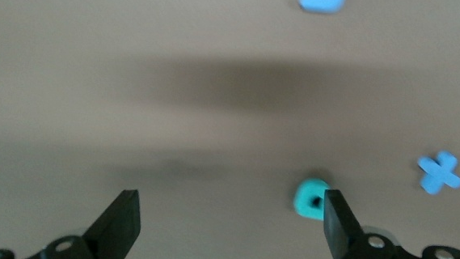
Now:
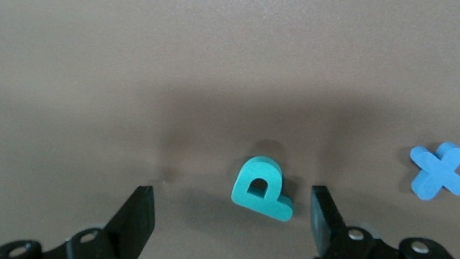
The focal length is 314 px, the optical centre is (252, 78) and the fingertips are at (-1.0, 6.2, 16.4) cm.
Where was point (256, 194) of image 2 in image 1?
[314, 207]
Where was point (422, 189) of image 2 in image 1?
[429, 186]
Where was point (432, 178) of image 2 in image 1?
[436, 178]
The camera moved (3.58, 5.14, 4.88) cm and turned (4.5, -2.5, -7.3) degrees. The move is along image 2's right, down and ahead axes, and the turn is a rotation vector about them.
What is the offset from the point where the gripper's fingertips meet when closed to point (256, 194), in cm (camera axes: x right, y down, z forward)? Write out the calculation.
Match in image 1: (314, 207)
Lens distortion: small
Without the rotation = (314, 207) rotated by (-4.5, 2.5, 7.3) degrees = (312, 246)
Disparity in x = 312 - 256 = 56 px
Pixels from centre = 312 - 252 = 60 px
Depth = (focal length * move right - pixels from centre * move ahead) / disparity = (314 * 3.58 - 60 * 4.88) / 56 = (1124.12 - 292.8) / 56 = 831.32 / 56 = 14.8 cm
Right of the camera = (x - centre x) * depth / focal length = (256 - 252) * 14.8 / 314 = 0.2 cm
Down from the camera = (y - centre y) * depth / focal length = (194 - 78) * 14.8 / 314 = 5.5 cm
From the fingertips = (right, down, depth) - fingertips = (0.2, 5.5, 14.8) - (-1.0, 6.2, 16.4) = (1.2, -0.7, -1.6) cm
Between the fingers? yes
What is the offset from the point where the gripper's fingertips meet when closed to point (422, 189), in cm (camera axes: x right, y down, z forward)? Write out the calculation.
Match in image 1: (429, 186)
Lens distortion: small
Without the rotation = (429, 186) rotated by (-4.5, 2.5, 7.3) degrees = (436, 242)
Disparity in y = 242 - 189 = 53 px
Pixels from centre = 242 - 78 = 164 px
Depth = (focal length * move down - pixels from centre * move ahead) / disparity = (314 * 5.14 - 164 * 4.88) / 53 = (1613.96 - 800.32) / 53 = 813.64 / 53 = 15.4 cm
Right of the camera = (x - centre x) * depth / focal length = (422 - 252) * 15.4 / 314 = 8.3 cm
Down from the camera = (y - centre y) * depth / focal length = (189 - 78) * 15.4 / 314 = 5.4 cm
From the fingertips = (right, down, depth) - fingertips = (8.3, 5.4, 15.4) - (-1.0, 6.2, 16.4) = (9.3, -0.8, -1.0) cm
Between the fingers? no
